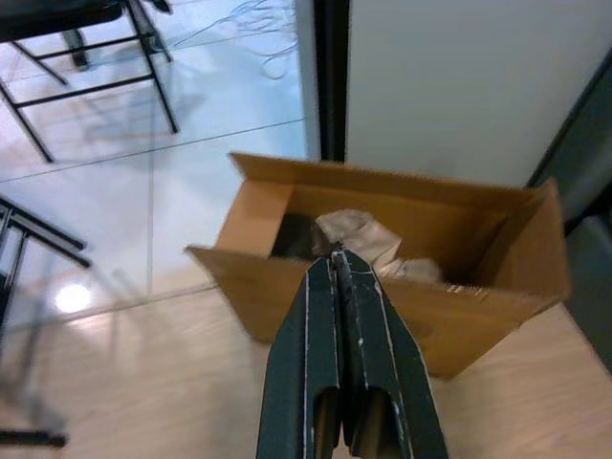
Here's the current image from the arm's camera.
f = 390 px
Prompt: What's the as-the-crow-flies distance from pixel (x=45, y=316) to pixel (x=376, y=389)?
[1] 104 centimeters
[2] 29 centimeters
[3] 194 centimeters
[4] 55 centimeters
Response: [1] 104 centimeters

Prompt: Is pixel (x=419, y=32) farther from the camera than pixel (x=338, y=243)?
[1] No
[2] Yes
Response: [1] No

Prompt: I need the depth offset of pixel (x=45, y=316) relative to pixel (x=376, y=389), please.
[1] 82 centimeters
[2] 38 centimeters
[3] 381 centimeters
[4] 176 centimeters
Response: [1] 82 centimeters

Prompt: I'd like the distance from the camera to pixel (x=254, y=360).
[1] 144 centimeters
[2] 81 centimeters
[3] 25 centimeters
[4] 45 centimeters
Response: [2] 81 centimeters

Prompt: What's the range from the camera to pixel (x=291, y=378)?
[1] 7 centimeters
[2] 4 centimeters
Response: [1] 7 centimeters

Prompt: Give me the depth of pixel (x=52, y=162).
[1] 118 centimeters
[2] 254 centimeters
Response: [1] 118 centimeters

